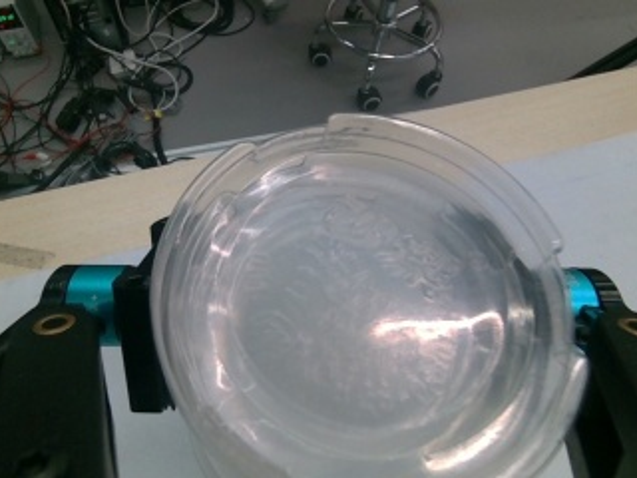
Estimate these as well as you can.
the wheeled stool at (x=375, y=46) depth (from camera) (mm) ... 1196
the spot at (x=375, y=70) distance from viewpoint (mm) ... 1297
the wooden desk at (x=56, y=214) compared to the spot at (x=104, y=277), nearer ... spot at (x=104, y=277)
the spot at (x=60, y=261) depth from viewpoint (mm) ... 257
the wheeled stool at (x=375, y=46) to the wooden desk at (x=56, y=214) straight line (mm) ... 1104
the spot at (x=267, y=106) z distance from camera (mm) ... 1197
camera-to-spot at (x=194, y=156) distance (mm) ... 1091
